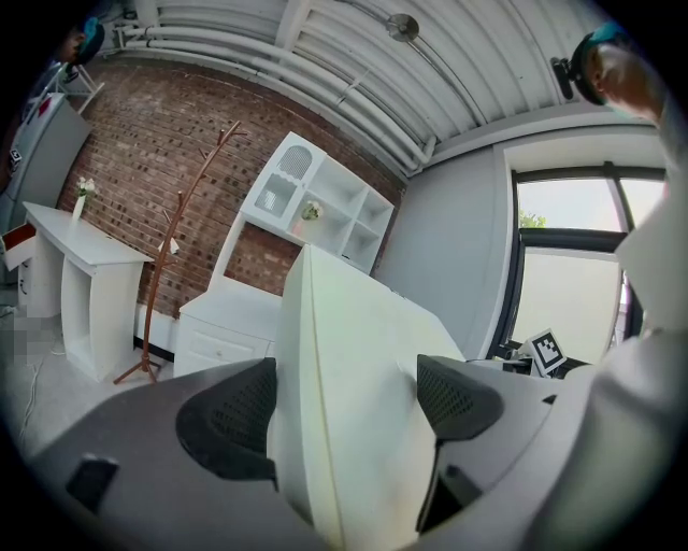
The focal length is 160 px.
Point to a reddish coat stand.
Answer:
(158, 273)

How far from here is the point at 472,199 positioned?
1.010 metres

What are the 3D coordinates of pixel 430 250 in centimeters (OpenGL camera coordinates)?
(68.4, 21.0, -121.3)

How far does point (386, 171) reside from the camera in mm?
1636

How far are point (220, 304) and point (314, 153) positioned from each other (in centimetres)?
112.6

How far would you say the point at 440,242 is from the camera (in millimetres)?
1160

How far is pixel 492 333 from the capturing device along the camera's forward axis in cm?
71.2

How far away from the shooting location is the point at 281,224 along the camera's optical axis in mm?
935

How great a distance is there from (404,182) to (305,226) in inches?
54.13

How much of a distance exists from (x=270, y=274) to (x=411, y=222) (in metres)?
1.381

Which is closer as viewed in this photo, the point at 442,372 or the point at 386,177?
the point at 442,372

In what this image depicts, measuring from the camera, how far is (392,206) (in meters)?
1.334

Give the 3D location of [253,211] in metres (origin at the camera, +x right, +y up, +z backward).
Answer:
(-0.544, 0.384, -0.852)

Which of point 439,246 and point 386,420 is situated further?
point 439,246

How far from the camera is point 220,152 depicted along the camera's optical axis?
92.0 centimetres

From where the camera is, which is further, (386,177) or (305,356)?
(386,177)

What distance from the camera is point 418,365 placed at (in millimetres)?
88

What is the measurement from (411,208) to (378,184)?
0.431 meters
